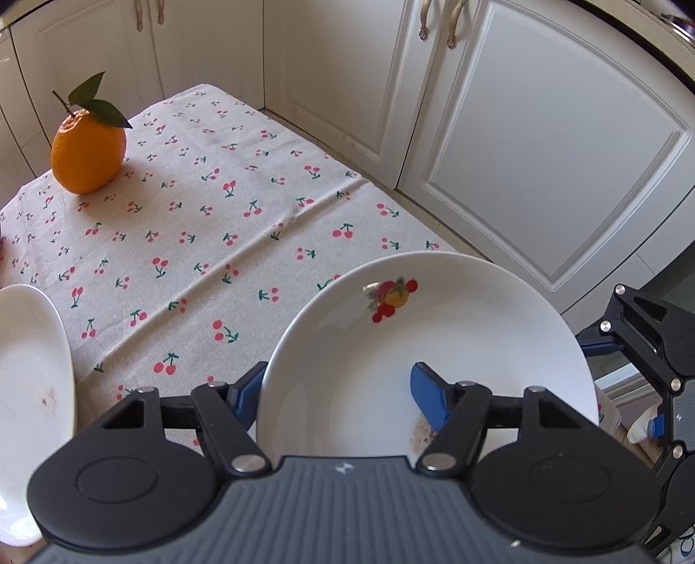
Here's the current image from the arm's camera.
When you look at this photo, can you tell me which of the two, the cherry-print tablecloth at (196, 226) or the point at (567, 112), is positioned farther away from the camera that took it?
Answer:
That would be the point at (567, 112).
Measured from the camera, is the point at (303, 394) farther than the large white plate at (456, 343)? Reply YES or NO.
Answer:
NO
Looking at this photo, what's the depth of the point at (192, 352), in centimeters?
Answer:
I'd say 18 cm.
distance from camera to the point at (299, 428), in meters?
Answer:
The point at (299, 428) sits about 0.13 m away.
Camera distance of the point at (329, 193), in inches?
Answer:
It's about 10 in away.
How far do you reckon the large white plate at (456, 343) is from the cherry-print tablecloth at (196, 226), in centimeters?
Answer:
My estimate is 20 cm.
